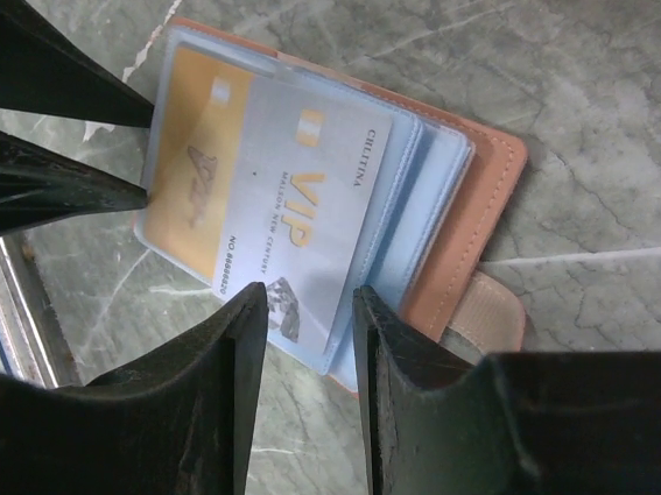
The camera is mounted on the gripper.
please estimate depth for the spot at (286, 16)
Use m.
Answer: 0.171
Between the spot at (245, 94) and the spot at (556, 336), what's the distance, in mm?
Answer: 128
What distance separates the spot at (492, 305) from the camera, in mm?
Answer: 145
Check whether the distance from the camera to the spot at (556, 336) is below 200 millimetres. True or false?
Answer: true
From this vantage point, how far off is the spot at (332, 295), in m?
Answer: 0.158
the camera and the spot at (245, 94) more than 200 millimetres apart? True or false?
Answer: false
